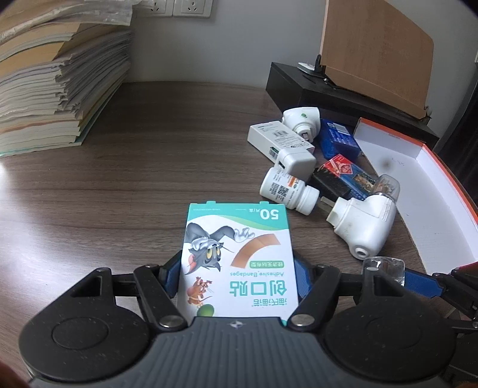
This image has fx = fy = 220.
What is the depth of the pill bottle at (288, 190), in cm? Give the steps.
Actual size ≈ 5.8 cm
Endpoints: (264, 178), (315, 204)
Apparent size = √((315 − 264)² + (204 − 178)²) = 57 px
Distance = focal length × actual size ÷ apparent size = 220 × 5.8 ÷ 57 = 22.4 cm
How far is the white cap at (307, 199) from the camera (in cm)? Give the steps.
Actual size ≈ 2.9 cm
Endpoints: (302, 213), (313, 187)
Apparent size = √((313 − 302)² + (213 − 187)²) = 28 px
Distance = focal length × actual size ÷ apparent size = 220 × 2.9 ÷ 28 = 22.8 cm
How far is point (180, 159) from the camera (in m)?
0.265
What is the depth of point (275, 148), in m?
0.276
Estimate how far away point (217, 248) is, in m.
0.131
